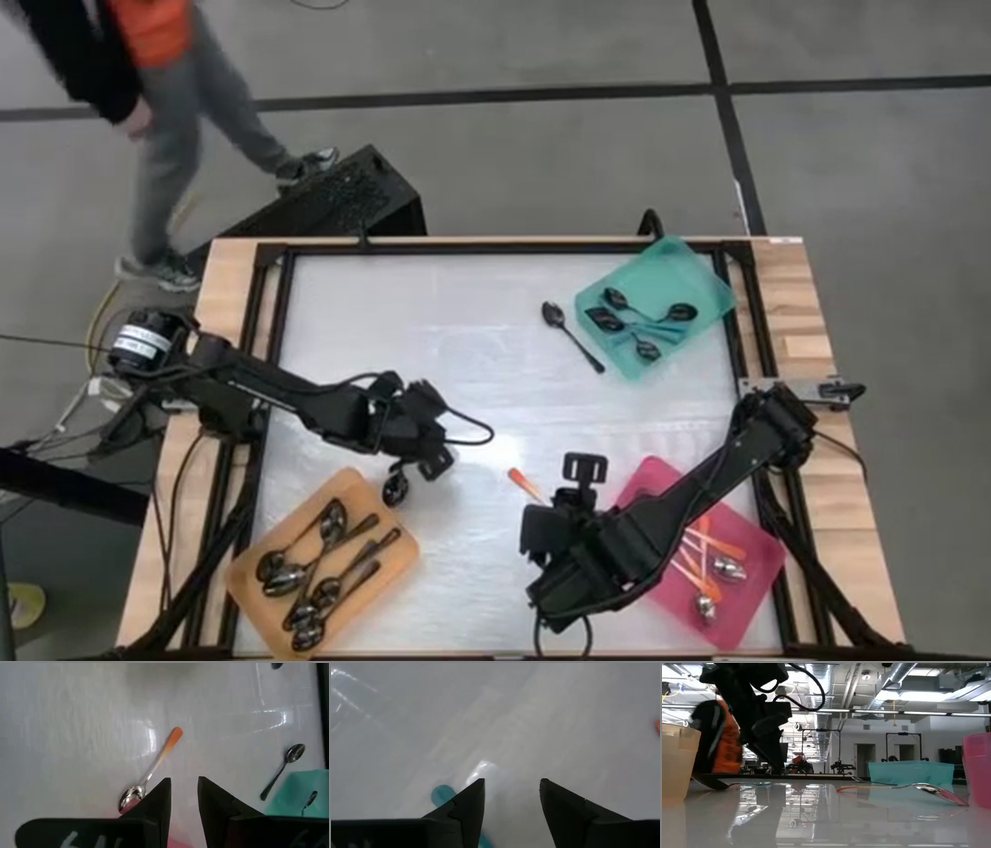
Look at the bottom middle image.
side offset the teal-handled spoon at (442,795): Left by 6 centimeters
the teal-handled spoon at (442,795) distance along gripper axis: 3 centimeters
